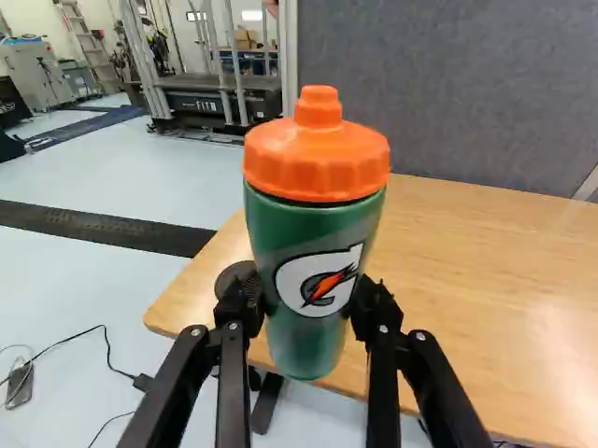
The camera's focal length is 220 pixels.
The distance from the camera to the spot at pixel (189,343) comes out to 0.1 metres.
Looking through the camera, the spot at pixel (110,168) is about 2.2 metres away.
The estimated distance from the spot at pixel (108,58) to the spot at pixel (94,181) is 5.0 metres.
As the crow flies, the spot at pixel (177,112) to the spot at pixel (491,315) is 3.3 metres.
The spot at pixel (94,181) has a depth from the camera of 2.0 metres.
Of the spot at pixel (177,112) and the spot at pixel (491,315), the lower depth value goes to the spot at pixel (491,315).
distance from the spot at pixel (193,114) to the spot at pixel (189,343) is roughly 3.2 metres
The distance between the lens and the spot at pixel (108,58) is 4.8 metres.
